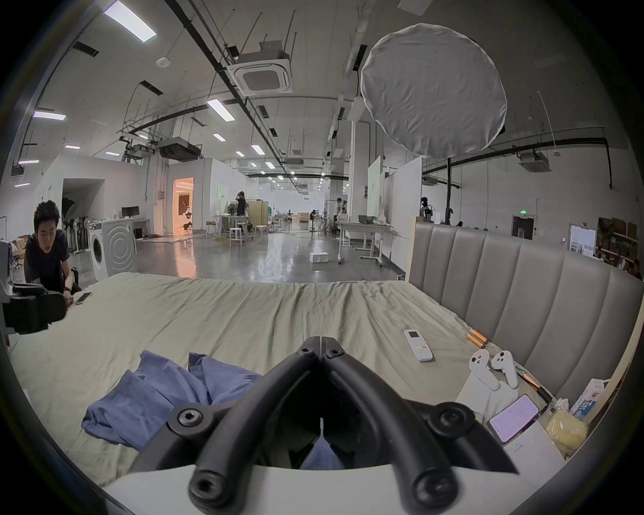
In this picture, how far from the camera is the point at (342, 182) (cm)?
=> about 682.8cm
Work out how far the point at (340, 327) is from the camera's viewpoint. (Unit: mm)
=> about 597mm
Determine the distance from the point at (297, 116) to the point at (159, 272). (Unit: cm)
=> about 647.1cm
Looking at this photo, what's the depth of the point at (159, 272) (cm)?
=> about 233.9cm
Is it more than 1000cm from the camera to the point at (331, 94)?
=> no
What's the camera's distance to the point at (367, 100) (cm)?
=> about 86.8cm
